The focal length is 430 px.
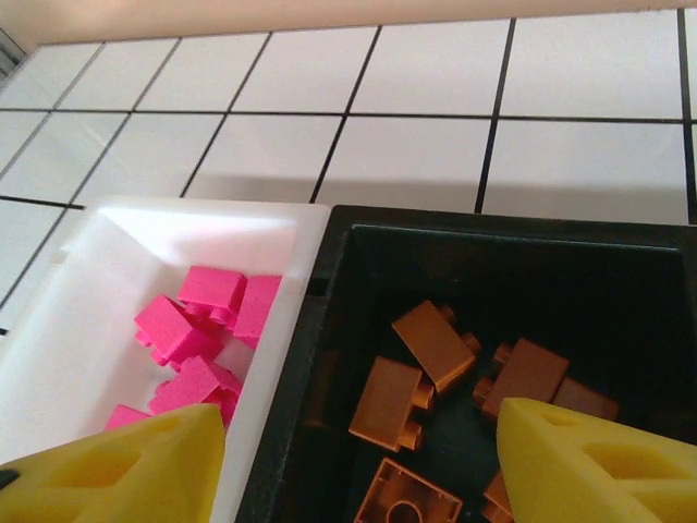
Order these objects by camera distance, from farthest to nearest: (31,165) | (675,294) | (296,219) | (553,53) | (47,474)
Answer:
(31,165), (553,53), (296,219), (675,294), (47,474)

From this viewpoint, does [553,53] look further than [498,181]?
Yes

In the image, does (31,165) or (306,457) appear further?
(31,165)

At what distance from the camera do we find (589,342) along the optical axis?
7.20 inches

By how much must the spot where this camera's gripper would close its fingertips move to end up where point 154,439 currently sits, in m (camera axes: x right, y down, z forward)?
(-0.035, -0.005, -0.020)

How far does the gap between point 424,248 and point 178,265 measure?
137mm

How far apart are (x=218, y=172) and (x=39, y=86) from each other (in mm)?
281

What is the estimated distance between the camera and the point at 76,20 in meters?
0.439

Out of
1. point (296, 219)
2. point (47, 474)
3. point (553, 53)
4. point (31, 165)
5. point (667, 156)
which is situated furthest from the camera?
point (31, 165)

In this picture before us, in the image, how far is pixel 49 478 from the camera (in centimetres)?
6.2

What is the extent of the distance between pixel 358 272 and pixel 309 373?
0.150 ft

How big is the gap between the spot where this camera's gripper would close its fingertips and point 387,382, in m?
0.077

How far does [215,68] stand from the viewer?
1.209ft

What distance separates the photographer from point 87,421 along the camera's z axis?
19.2cm

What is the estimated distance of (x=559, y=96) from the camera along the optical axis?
261 mm

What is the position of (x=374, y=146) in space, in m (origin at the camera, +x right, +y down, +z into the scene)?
(0.017, -0.077, 0.278)

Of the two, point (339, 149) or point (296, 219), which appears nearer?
point (296, 219)

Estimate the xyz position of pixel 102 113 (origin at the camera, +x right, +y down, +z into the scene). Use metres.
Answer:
(-0.218, -0.135, 0.378)

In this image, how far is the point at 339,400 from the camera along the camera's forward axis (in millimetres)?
153

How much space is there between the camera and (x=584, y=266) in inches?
5.42

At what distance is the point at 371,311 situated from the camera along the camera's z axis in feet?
0.576

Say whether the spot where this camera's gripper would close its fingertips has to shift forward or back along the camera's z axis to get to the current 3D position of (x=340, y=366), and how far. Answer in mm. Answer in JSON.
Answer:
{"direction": "forward", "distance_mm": 58}

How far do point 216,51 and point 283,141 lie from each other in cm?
14.8

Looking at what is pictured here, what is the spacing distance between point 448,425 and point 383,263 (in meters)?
0.077

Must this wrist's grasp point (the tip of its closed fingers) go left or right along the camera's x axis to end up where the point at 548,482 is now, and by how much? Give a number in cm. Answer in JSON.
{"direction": "right", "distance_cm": 3.1}

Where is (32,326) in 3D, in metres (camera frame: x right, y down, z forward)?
(-0.126, 0.024, 0.169)
